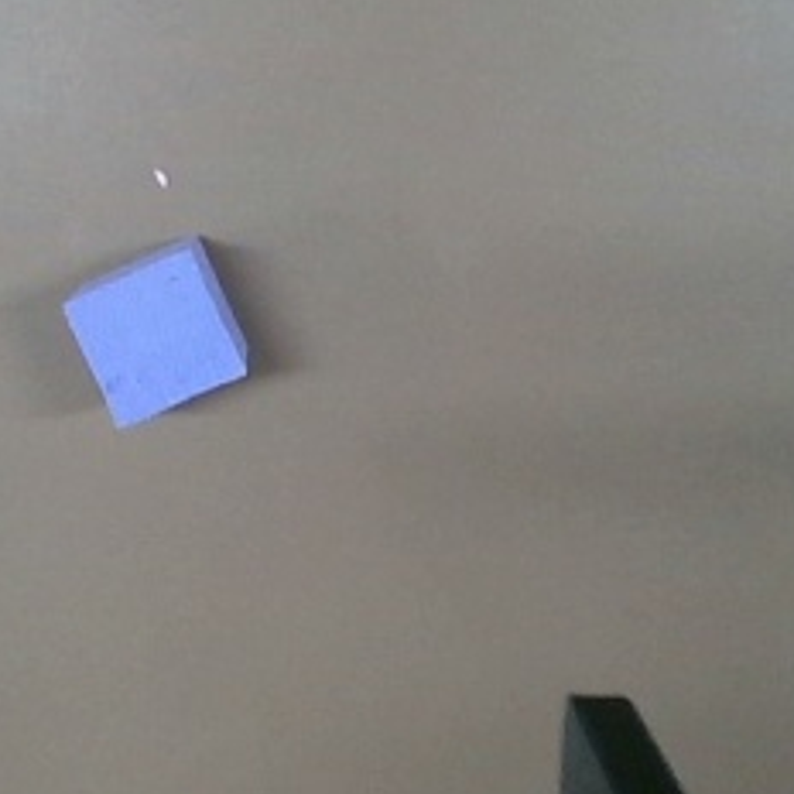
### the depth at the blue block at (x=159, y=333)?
56.5 centimetres

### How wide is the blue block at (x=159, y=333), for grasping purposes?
6.4 centimetres

